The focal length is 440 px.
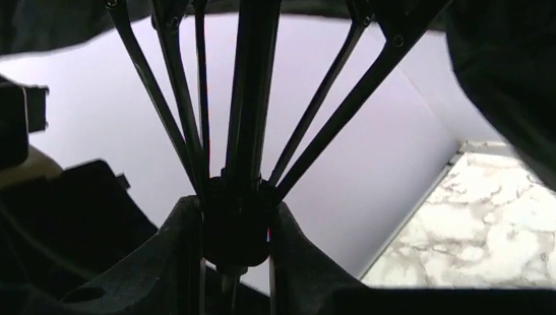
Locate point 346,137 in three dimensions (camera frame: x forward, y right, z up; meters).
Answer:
(0.810, 0.123, 0.036)

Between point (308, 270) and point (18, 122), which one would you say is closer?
point (308, 270)

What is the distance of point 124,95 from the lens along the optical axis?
666 millimetres

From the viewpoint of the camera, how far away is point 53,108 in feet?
2.066

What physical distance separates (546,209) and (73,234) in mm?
636

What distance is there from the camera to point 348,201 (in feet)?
2.691

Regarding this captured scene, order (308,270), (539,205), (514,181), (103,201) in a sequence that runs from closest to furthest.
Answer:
1. (308,270)
2. (103,201)
3. (539,205)
4. (514,181)

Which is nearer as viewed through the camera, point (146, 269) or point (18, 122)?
point (146, 269)

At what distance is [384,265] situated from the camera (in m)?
0.760

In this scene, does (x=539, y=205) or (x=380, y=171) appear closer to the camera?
(x=539, y=205)

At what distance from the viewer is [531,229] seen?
614 mm

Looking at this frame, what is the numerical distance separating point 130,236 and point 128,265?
10.1 centimetres

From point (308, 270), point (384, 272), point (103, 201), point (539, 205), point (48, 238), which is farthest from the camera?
point (384, 272)

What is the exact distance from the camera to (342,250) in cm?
82.3

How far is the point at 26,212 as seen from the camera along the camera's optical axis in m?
0.172

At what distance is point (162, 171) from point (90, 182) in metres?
0.508

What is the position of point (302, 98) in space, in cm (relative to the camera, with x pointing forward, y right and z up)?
(77.4, 4.2, 10.4)

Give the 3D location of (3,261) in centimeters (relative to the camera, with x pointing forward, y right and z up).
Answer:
(16.8, -10.8, -4.1)

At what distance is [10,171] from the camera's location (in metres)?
0.199

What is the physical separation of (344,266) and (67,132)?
0.531 metres

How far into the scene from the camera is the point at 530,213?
0.634 metres

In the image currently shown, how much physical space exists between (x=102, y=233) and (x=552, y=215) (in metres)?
0.616

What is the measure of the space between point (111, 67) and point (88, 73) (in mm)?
34
